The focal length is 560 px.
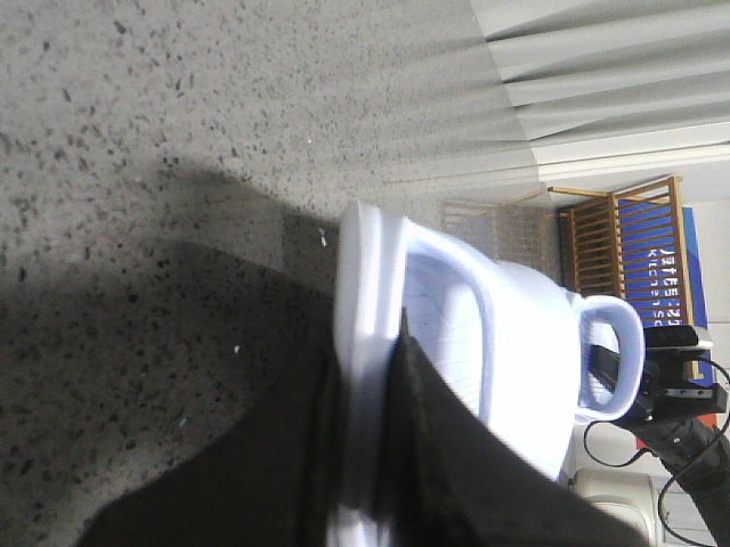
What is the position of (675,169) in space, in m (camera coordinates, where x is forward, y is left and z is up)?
(1.129, -0.620, 0.158)

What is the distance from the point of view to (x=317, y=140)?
0.228 metres

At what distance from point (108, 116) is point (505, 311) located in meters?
0.121

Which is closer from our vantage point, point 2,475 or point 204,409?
point 2,475

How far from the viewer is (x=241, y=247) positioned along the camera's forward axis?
174 mm

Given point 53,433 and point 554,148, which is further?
point 554,148

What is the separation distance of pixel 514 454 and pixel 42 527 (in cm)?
9.2

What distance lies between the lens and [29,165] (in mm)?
111

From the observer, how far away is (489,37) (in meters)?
0.642

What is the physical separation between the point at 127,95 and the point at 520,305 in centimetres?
12.8

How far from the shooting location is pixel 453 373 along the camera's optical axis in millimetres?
181

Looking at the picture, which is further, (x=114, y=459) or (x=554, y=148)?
(x=554, y=148)

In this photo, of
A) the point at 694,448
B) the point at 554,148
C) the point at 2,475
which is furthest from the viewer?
the point at 554,148

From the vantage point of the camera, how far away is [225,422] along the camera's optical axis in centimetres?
16.0

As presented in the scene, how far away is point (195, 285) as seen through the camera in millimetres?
153

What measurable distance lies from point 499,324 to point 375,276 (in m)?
0.064

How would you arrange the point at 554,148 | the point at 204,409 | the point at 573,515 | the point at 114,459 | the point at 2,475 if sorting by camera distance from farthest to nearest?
the point at 554,148 > the point at 204,409 > the point at 114,459 > the point at 2,475 > the point at 573,515

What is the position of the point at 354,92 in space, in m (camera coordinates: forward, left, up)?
(0.267, 0.006, 0.074)

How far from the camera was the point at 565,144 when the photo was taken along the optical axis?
101.0 cm

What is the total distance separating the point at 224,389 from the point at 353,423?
0.208 ft

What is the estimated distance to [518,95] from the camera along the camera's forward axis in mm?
793

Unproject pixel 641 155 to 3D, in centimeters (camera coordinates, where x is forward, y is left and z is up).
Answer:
(106.4, -52.0, 17.5)

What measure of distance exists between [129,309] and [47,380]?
0.081 ft
